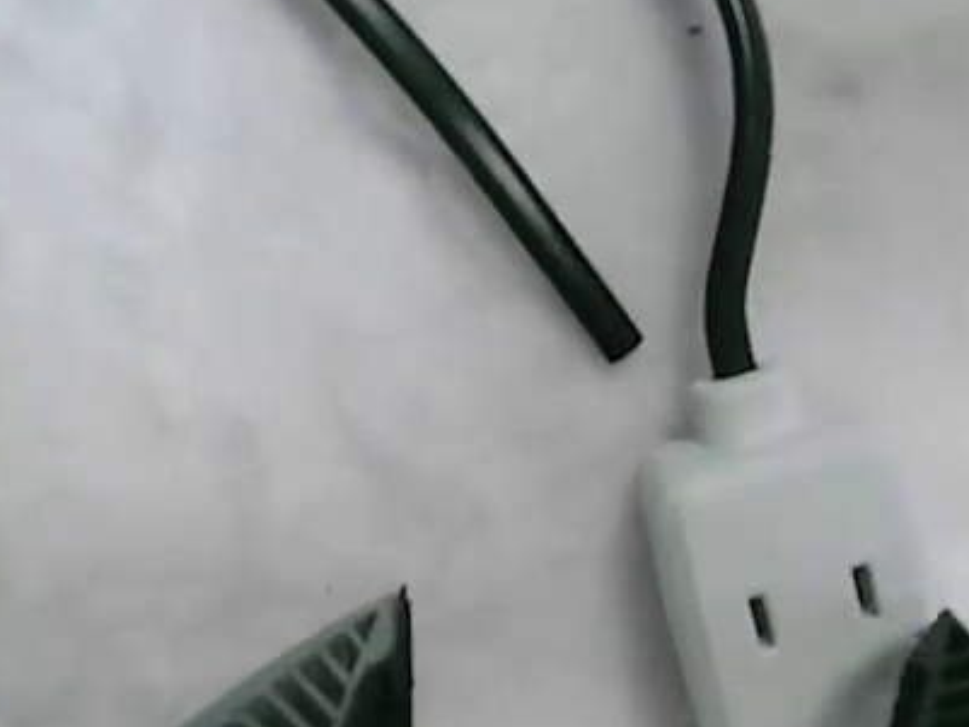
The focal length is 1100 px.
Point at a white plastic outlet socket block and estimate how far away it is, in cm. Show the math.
Pixel: (776, 515)
Endpoints: (673, 631), (922, 572)
Span in pixels = √((922 − 673)² + (631 − 572)²) = 256 px
Actual span ≈ 2.8 cm
Distance = focal length × actual span / span in pixels = 1100 × 2.8 / 256 = 12.0 cm
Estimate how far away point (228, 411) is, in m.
0.124
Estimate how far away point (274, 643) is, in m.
0.134
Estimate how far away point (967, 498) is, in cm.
12.5
